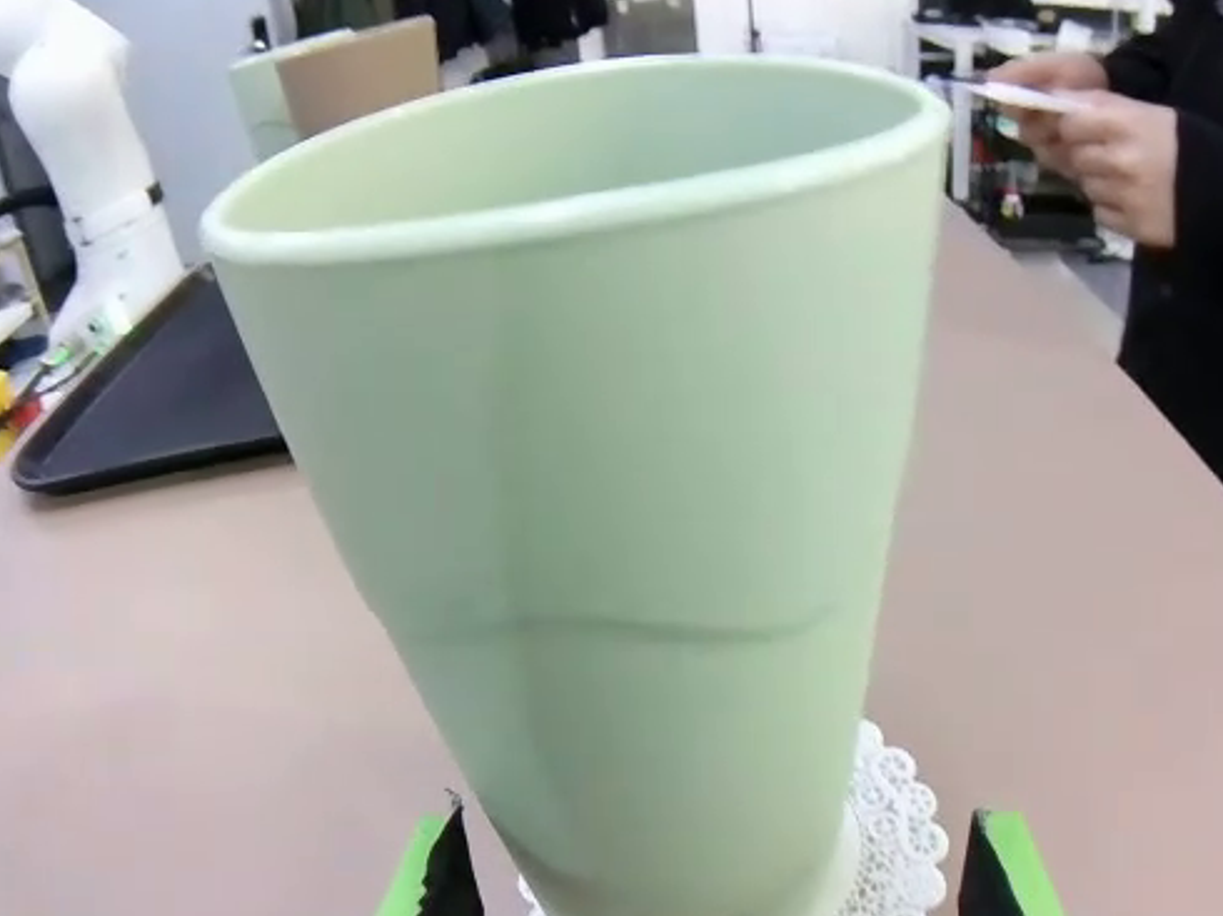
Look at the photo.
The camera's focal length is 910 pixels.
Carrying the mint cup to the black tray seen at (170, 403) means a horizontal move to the left in the frame.
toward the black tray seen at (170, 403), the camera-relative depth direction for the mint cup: farther
